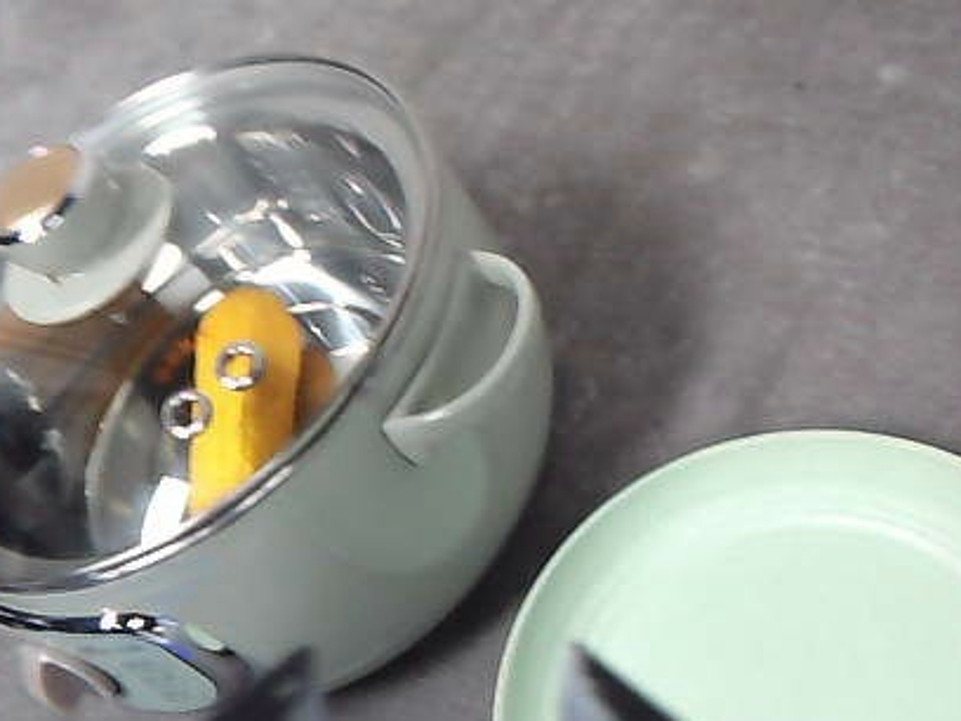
Q1. Robot, how far are your fingertips from the plate at x=837, y=686 in inches? Roughly is fine. Just the number.
A1. 10

